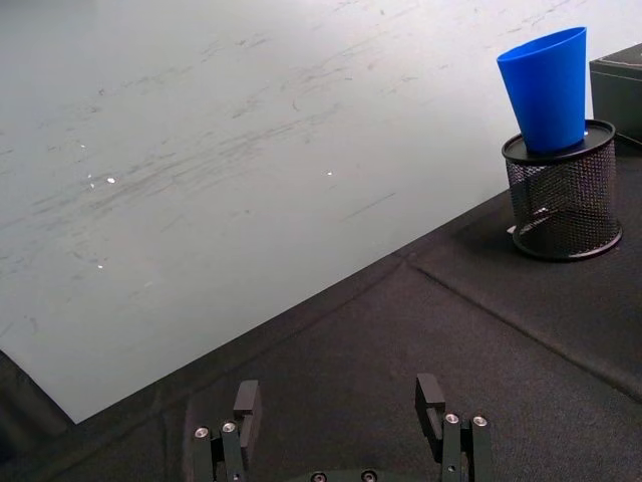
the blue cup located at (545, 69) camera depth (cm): 29.0
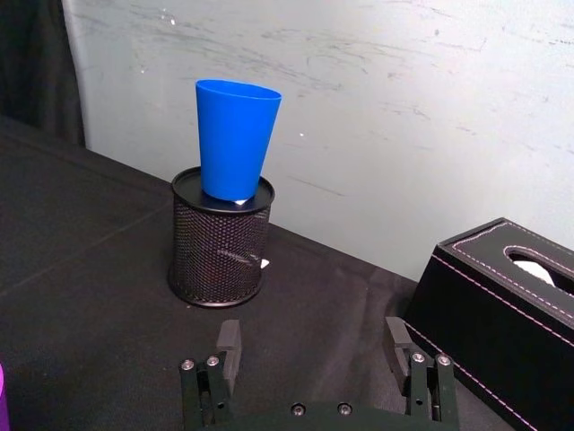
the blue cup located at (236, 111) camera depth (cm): 23.4
